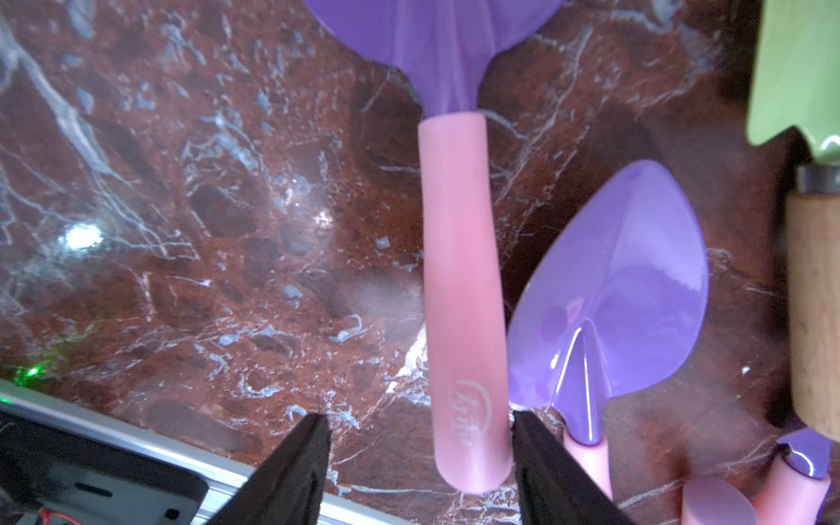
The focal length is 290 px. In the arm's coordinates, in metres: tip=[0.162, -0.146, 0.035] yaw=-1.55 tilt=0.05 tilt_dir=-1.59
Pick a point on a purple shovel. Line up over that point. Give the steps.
Purple shovel: at (610, 309)
Spot straight below the gripper: (414, 358)
Offset right in the picture ~ 0.067 m
Offset up in the picture ~ 0.029 m
Picture right, in the arm's axes = (cos(yaw), sin(yaw)) = (cos(-1.55), sin(-1.55)) = (0.021, -1.000)
Picture up, in the arm's axes = (-sin(yaw), cos(yaw)) = (1.000, 0.021)
Move = offset right * picture right + offset up * picture up = 0.067 * (0.021, -1.000) + 0.029 * (1.000, 0.021) = (0.030, -0.066) m
Target = tip + move = (0.162, -0.146) + (0.030, -0.066) = (0.192, -0.212) m
Distance to move = sqrt(0.030**2 + (-0.066)**2) = 0.072 m
Lined up before the move (within 0.02 m)? 0.072 >= 0.02, so no
